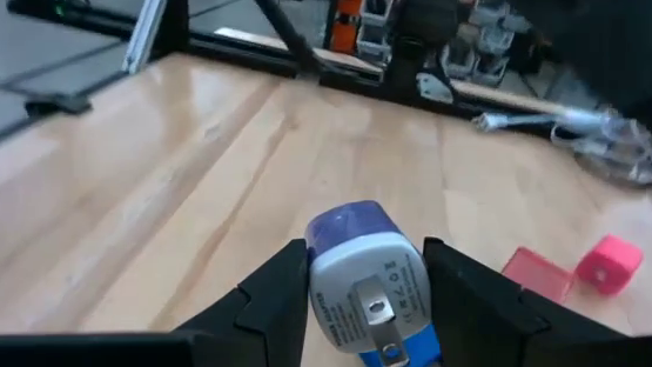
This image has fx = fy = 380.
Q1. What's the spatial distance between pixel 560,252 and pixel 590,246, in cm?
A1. The distance is about 4.3 centimeters.

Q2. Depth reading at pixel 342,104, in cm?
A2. It's roughly 54.9 centimeters from the lens.

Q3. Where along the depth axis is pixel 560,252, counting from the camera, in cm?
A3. It's about 35.2 centimeters away.

